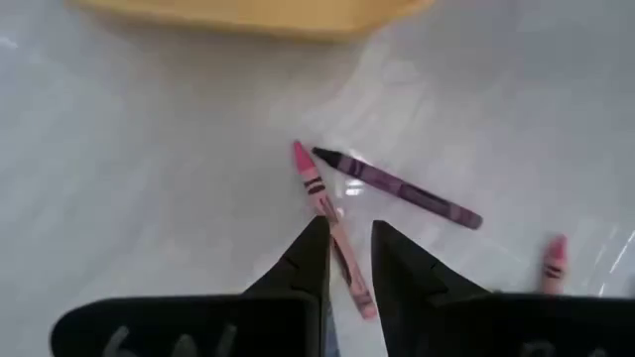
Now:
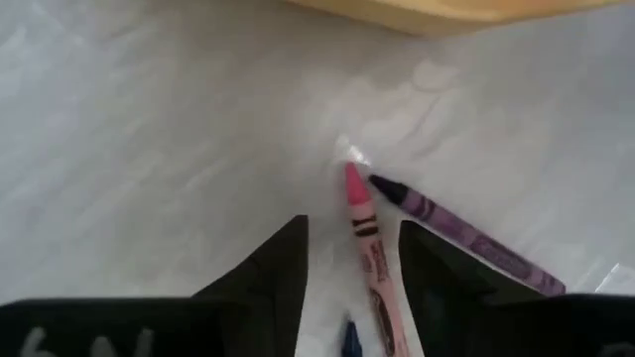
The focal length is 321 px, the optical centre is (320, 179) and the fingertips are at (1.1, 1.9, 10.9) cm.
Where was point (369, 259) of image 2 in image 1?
[320, 210]
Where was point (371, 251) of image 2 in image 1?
[320, 204]
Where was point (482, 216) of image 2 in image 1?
[407, 170]
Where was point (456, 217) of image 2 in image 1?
[384, 172]
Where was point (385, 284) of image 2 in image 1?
[336, 229]
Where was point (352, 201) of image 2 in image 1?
[301, 168]
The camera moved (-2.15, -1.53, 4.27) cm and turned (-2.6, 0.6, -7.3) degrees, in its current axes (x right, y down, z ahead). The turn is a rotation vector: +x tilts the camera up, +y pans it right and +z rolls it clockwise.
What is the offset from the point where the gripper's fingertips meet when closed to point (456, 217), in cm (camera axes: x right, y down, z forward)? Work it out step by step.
In image 1: (384, 172)
Lens distortion: small
Without the rotation = (384, 172) rotated by (2.6, -0.6, 7.3) degrees = (382, 165)
Parallax in x = 382 - 456 = -74 px
Pixels from centre = 382 - 320 = 62 px
Depth = (focal length · move right - pixels from centre · move ahead) / parallax = (321 · (-2.15) - 62 · 4.27) / (-74) = (-690.15 - 264.74) / (-74) = -954.89 / (-74) = 12.9 cm
Right of the camera = (x - centre x) · depth / focal length = (456 - 320) · 12.9 / 321 = 5.5 cm
Down from the camera = (y - centre y) · depth / focal length = (217 - 179) · 12.9 / 321 = 1.5 cm
From the fingertips = (right, down, depth) - fingertips = (5.5, 1.5, 12.9) - (1.1, 1.9, 10.9) = (4.4, -0.4, 2.0) cm
Would closing now pinch that exact spot? no
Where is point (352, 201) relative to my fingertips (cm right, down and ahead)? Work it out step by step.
In image 1: (301, 168)
Lens distortion: small
Without the rotation = (301, 168) rotated by (2.6, -0.6, 7.3) degrees = (300, 151)
Parallax in x = 300 - 352 = -52 px
Pixels from centre = 300 - 320 = -20 px
Depth = (focal length · move right - pixels from centre · move ahead) / parallax = (321 · (-2.15) - (-20) · 4.27) / (-52) = (-690.15 - (-85.4)) / (-52) = -604.75 / (-52) = 11.6 cm
Right of the camera = (x - centre x) · depth / focal length = (352 - 320) · 11.6 / 321 = 1.2 cm
Down from the camera = (y - centre y) · depth / focal length = (201 - 179) · 11.6 / 321 = 0.8 cm
From the fingertips = (right, down, depth) - fingertips = (1.2, 0.8, 11.6) - (1.1, 1.9, 10.9) = (0.1, -1.1, 0.7) cm
Would closing now pinch that exact spot? maybe
